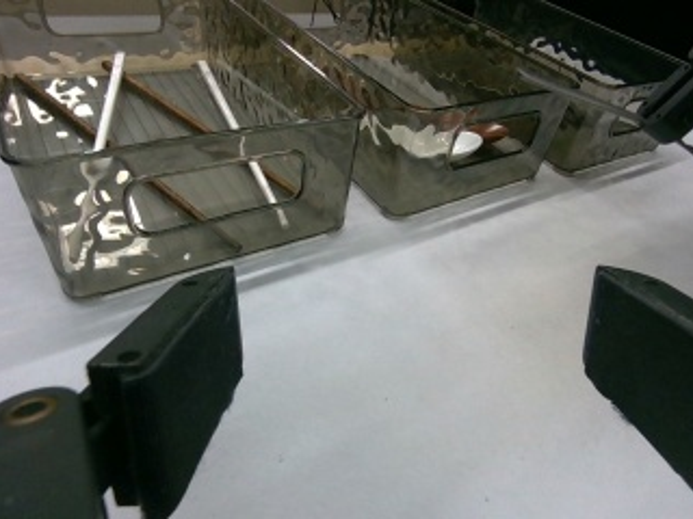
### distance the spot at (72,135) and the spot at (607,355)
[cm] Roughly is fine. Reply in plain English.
The real-world distance between the spot at (72,135) and the spot at (607,355) is approximately 35 cm.

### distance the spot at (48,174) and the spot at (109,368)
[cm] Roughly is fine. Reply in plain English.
The real-world distance between the spot at (48,174) and the spot at (109,368) is approximately 15 cm.

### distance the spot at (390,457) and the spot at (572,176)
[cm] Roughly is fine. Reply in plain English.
The real-world distance between the spot at (390,457) and the spot at (572,176) is approximately 30 cm.

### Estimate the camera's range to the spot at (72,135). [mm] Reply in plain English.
Along the camera's viewing axis, the spot at (72,135) is 327 mm out.

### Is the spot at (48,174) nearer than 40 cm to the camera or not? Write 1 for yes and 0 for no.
1

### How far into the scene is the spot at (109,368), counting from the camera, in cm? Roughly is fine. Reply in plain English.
From the lens, the spot at (109,368) is about 6 cm away.

